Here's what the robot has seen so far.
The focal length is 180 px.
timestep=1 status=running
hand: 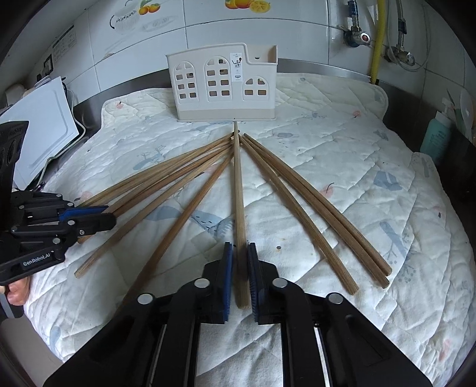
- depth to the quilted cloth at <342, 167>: 19 centimeters.
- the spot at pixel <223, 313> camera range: 6 centimeters.
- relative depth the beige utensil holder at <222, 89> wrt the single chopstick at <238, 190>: 10 centimeters.
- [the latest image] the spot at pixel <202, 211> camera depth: 16 centimeters.
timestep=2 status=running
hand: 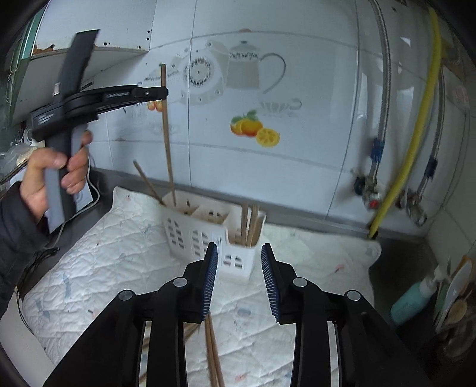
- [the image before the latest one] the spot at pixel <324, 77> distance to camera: 30 centimeters.
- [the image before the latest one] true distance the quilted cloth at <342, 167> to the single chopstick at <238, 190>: 13 centimeters.
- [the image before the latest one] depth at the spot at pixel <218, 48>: 21 centimeters.
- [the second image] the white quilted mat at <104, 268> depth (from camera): 33 centimeters.
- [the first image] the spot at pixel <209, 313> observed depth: 6 centimeters.
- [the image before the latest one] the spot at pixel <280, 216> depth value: 15 centimeters.
